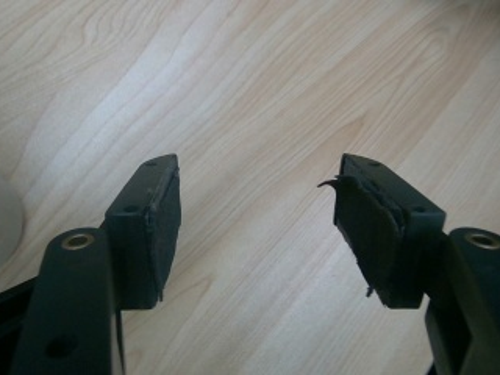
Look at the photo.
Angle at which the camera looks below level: 69 deg
